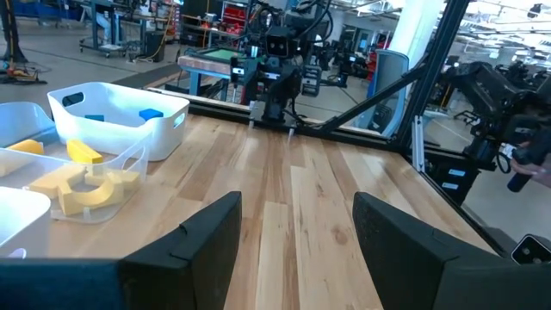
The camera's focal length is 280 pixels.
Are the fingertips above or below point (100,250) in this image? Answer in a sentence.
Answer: In the image, the fingertips are above point (100,250).
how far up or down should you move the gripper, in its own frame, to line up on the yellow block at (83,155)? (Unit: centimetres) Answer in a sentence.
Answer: The gripper's vertical error to the yellow block at (83,155), expressed in its own frame, is 6.9 centimeters down.
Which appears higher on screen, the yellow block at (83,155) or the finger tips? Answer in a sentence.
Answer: The yellow block at (83,155) is higher in the picture.
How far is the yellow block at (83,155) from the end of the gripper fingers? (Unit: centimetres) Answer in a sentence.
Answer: The yellow block at (83,155) is located 38.0 centimeters from the end effector's fingertips.
